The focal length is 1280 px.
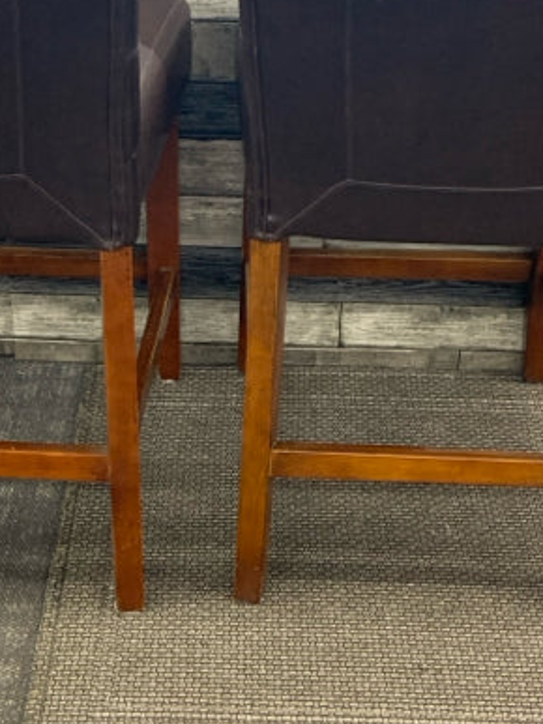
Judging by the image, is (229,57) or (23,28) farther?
(229,57)

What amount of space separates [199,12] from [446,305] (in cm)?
61

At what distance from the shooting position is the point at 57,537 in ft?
5.81

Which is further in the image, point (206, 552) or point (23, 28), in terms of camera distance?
point (206, 552)

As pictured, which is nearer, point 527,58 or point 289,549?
point 527,58

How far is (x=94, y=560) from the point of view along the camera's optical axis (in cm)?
174

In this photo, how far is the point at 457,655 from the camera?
5.32 feet

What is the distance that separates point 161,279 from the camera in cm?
187

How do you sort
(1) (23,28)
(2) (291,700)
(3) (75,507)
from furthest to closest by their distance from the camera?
(3) (75,507)
(2) (291,700)
(1) (23,28)

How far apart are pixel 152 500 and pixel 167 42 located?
2.15ft

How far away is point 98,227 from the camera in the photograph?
1376 millimetres

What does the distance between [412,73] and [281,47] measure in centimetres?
13

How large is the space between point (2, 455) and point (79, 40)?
550 millimetres

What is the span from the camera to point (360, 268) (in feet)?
6.36

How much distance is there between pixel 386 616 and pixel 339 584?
8cm

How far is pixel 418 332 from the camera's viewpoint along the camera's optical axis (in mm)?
2093

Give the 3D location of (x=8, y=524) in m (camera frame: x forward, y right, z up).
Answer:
(1.79, -0.37, -0.23)

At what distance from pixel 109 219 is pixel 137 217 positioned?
0.10ft

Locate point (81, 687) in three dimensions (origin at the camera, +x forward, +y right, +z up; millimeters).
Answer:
(1541, -229, -391)

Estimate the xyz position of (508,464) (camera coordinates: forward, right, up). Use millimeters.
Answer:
(1564, 283, -123)

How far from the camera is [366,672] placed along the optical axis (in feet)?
5.21

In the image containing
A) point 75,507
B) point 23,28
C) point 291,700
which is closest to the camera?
point 23,28

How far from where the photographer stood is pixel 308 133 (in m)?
1.32
